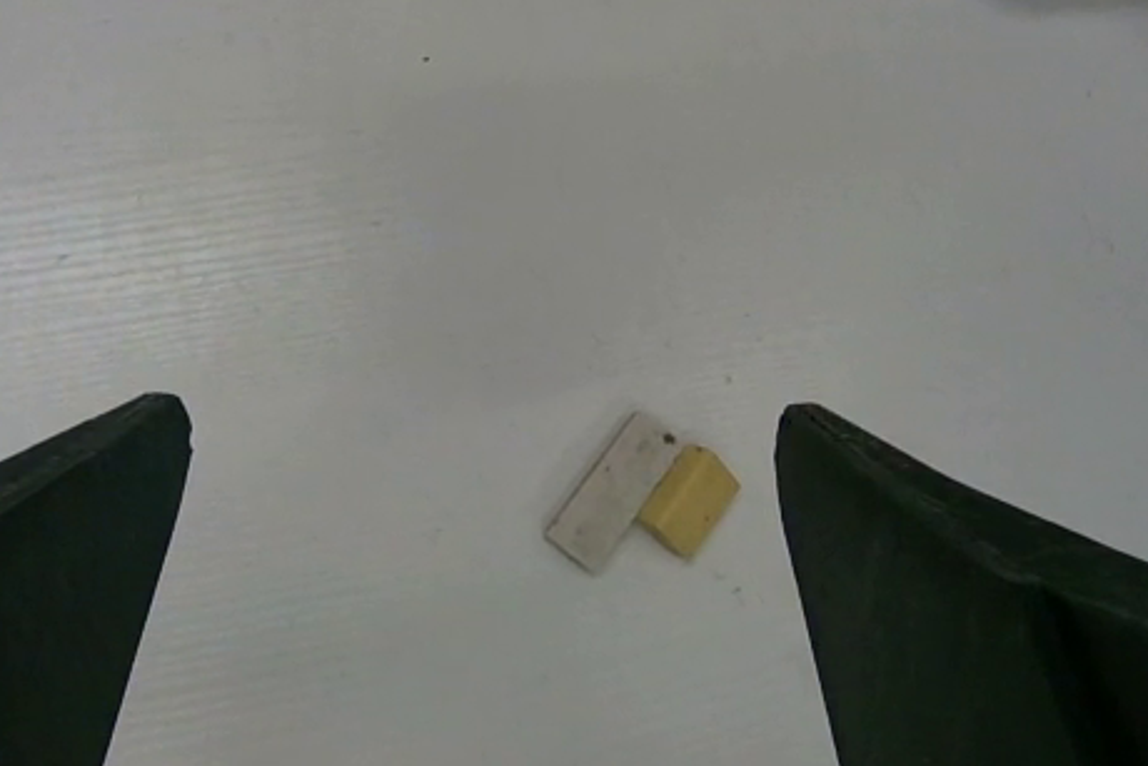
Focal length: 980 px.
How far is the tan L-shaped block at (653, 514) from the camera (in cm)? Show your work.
True size ≈ 4.4 cm
Edges: (593, 468), (698, 548)
Size in pixels = √((698 − 593)² + (548 − 468)²) = 132 px
Distance = focal length × true size / size in pixels = 980 × 4.4 / 132 = 32.7 cm
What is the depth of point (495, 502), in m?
0.324
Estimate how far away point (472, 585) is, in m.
0.316
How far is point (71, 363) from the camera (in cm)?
30.8
